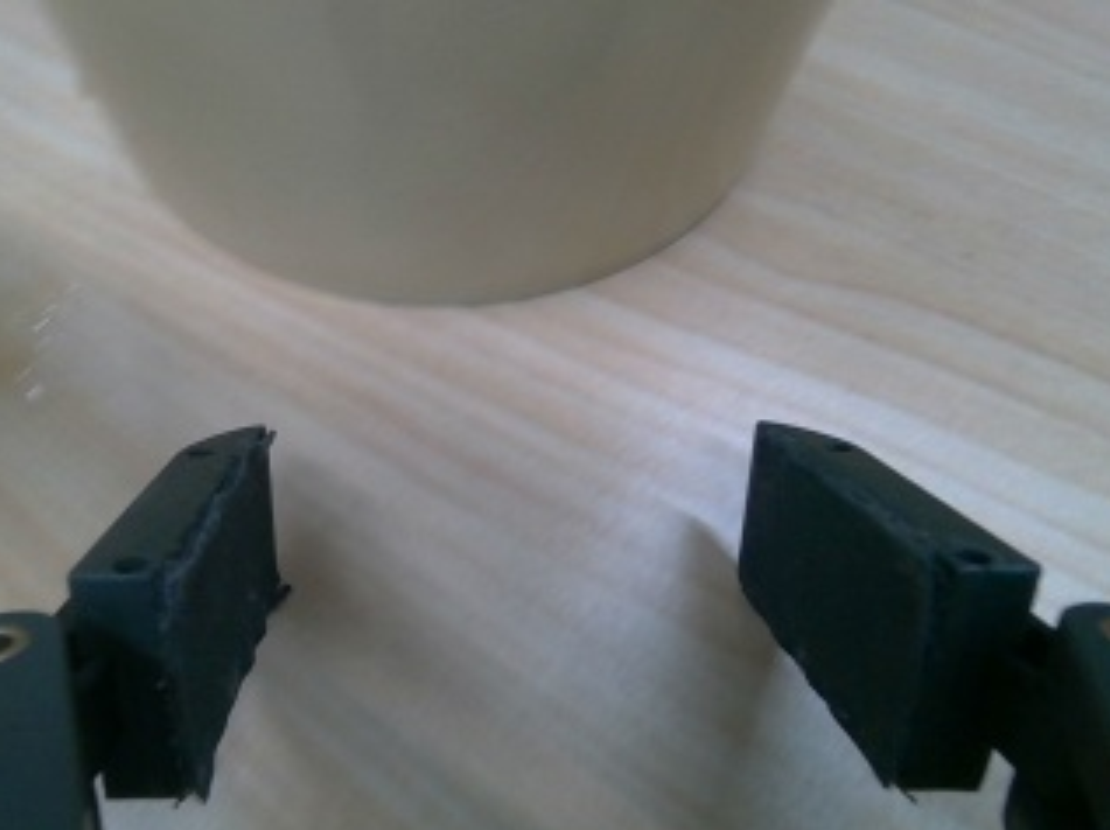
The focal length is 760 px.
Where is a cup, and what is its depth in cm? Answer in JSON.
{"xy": [425, 148], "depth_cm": 10.0}
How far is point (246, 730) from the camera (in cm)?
9.7
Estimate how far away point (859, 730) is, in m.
0.070
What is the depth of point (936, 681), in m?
0.062
